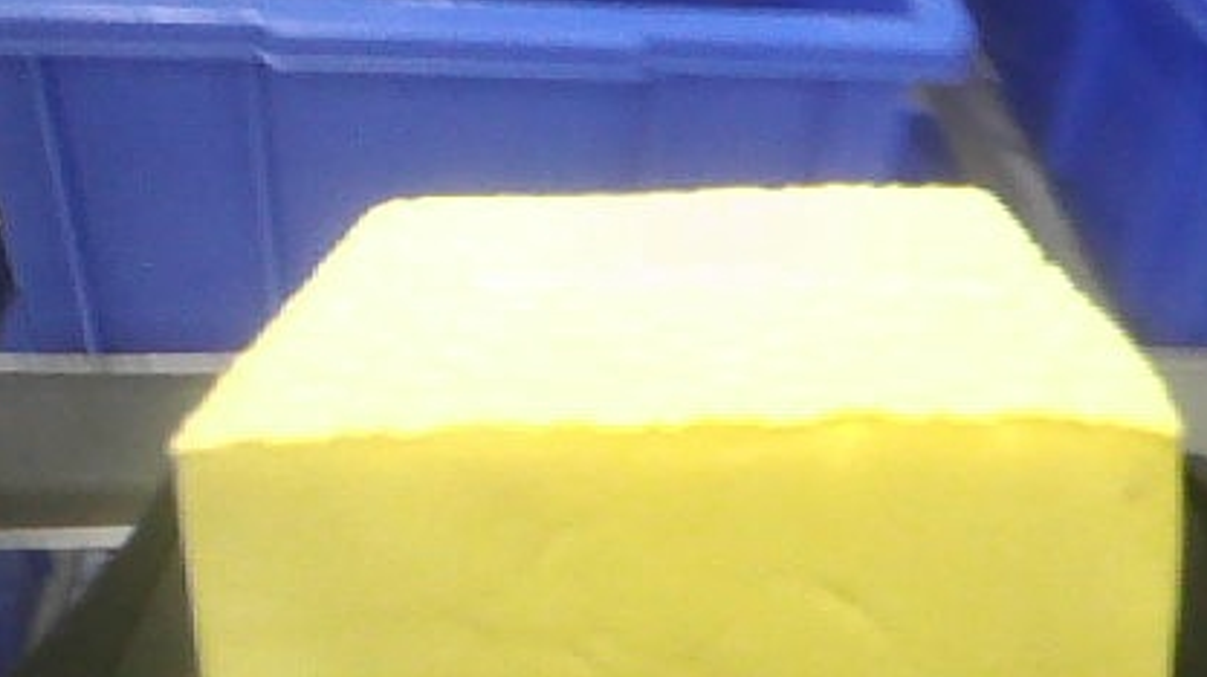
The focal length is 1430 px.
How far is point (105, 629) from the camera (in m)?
0.090
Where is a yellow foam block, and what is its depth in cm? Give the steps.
Position in the image: (681, 510)
Edge pixels: (183, 548), (1179, 548)
Size in the image = 1179 - 183 = 996 px
Physical size ~ 5.6 cm
Depth = focal length * physical size / size in the image = 1430 * 5.6 / 996 = 8.0 cm
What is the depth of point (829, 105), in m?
0.524
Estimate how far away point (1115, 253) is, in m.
0.637
